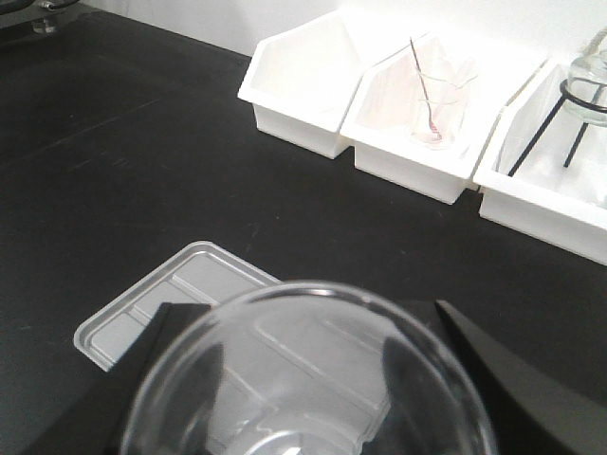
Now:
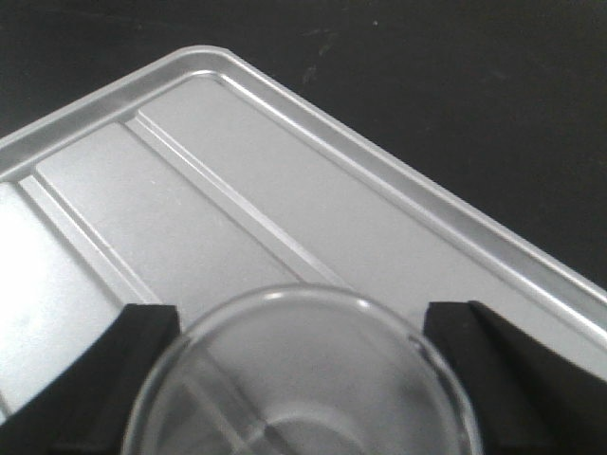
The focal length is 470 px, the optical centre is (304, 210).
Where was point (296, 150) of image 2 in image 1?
[246, 285]
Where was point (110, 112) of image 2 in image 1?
[161, 277]
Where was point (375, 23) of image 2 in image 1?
[277, 217]
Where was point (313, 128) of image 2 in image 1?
[253, 274]
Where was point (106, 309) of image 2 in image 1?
hidden
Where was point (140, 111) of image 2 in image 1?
[174, 274]
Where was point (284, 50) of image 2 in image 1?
[235, 236]
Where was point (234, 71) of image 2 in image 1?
[215, 251]
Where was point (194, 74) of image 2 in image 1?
[196, 254]
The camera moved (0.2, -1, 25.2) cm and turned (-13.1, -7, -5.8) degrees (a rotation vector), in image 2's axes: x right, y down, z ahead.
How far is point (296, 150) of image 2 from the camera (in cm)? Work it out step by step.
Match in image 1: (246, 285)
Lens distortion: small
Corrected for the turn = (246, 285) rotated by (13.1, 7, 5.8) degrees = (302, 174)
Parallax in y = 174 - 150 = 24 px
Pixels from centre = 174 - 210 = -36 px
Depth = (focal length · move down - pixels from centre · move ahead) / parallax = (470 · (-1) - (-36) · 25.2) / 24 = (-470 - (-907.2)) / 24 = 437.2 / 24 = 18.2 cm
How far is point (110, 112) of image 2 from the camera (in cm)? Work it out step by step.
Match in image 1: (161, 277)
Lens distortion: small
Corrected for the turn = (161, 277) rotated by (13.1, 7, 5.8) degrees = (222, 157)
Parallax in x = 222 - 110 = 112 px
Pixels from centre = 222 - 304 = -82 px
Depth = (focal length · move right - pixels from centre · move ahead) / parallax = (470 · 0.2 - (-82) · 25.2) / 112 = (94 - (-2066.4)) / 112 = 2160.4 / 112 = 19.3 cm
